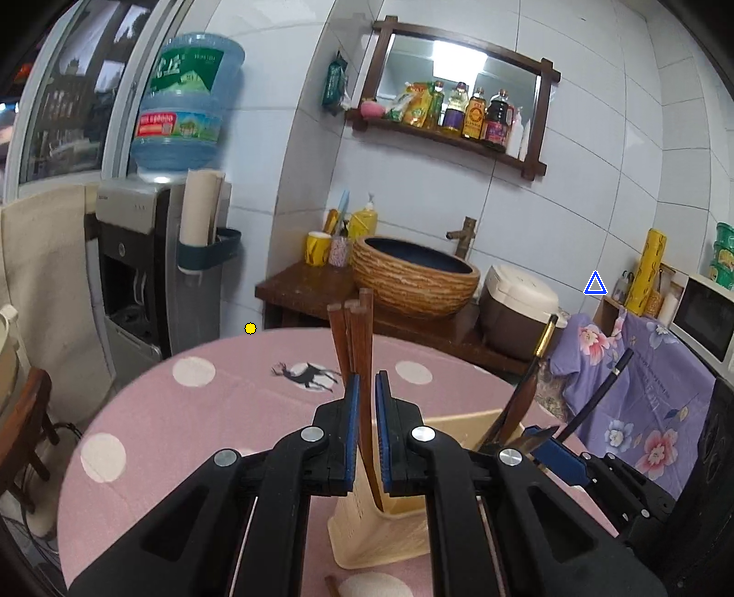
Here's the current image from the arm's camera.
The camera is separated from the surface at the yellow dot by 839 mm.
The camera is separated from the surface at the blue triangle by 931 mm.
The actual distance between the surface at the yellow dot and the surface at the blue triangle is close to 1387 mm.
